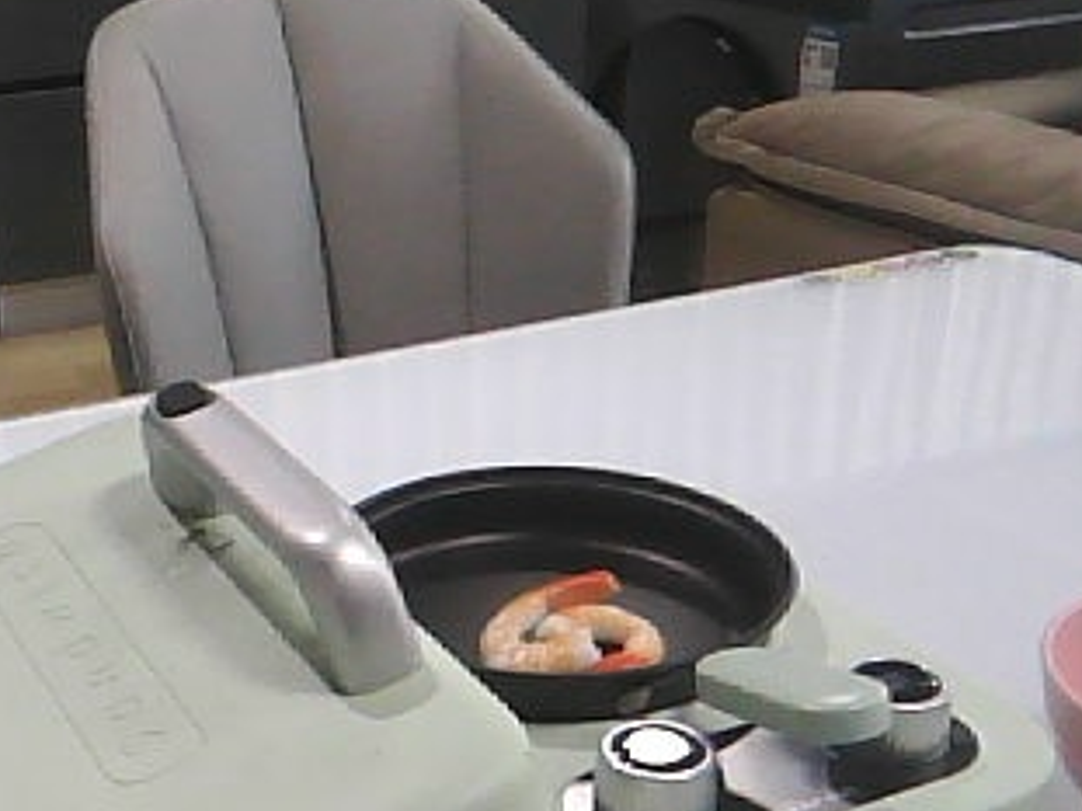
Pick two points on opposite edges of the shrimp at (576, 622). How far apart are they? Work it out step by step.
Physical size ≈ 5.4 cm
Edges: (486, 628), (643, 618)
Apparent size = √((643 - 486)² + (628 - 618)²) = 157 px
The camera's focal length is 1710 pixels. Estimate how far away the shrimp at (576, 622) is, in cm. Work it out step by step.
Distance = focal length × physical size / apparent size = 1710 × 5.4 / 157 = 58.8 cm
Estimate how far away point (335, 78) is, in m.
1.46
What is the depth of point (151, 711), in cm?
44.5
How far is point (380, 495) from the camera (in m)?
0.65
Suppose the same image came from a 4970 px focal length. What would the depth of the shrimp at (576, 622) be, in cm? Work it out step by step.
Distance = focal length × physical size / apparent size = 4970 × 5.4 / 157 = 170.9 cm
